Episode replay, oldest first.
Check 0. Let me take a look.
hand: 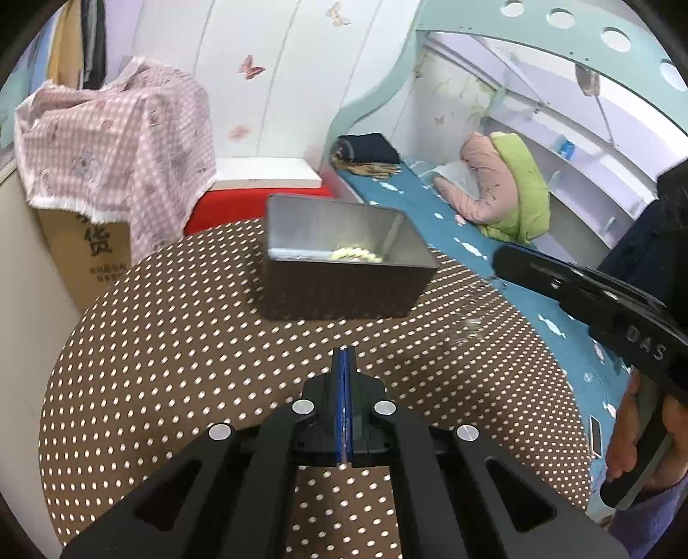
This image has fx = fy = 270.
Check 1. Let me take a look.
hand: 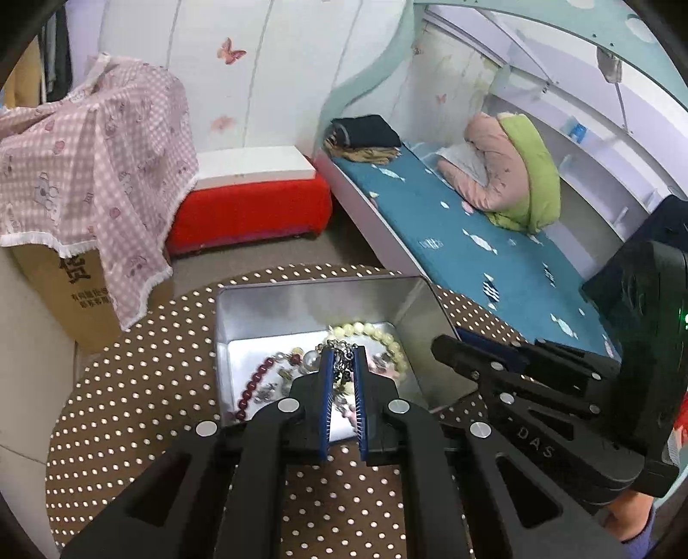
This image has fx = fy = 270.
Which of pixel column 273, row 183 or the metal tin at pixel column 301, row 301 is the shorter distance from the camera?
the metal tin at pixel column 301, row 301
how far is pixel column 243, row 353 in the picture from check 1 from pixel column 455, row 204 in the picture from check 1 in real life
roughly 119.4 cm
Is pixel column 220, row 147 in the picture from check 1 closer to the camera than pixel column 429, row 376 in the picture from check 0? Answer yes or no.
no
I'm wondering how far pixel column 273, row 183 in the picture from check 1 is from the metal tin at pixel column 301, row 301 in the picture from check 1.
roughly 99.1 cm
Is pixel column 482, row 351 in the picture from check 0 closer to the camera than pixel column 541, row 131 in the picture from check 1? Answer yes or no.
yes
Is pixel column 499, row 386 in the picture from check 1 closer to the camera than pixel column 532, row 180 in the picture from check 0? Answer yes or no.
yes
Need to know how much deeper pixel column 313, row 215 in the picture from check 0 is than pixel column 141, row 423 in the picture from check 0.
roughly 13.4 cm
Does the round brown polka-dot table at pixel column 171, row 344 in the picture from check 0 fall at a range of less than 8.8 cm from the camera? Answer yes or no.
no
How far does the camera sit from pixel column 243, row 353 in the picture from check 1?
roughly 18.4 cm
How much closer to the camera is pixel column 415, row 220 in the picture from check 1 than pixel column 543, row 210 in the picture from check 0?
19.9 cm
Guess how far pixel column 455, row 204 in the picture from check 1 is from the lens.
roughly 112.8 cm
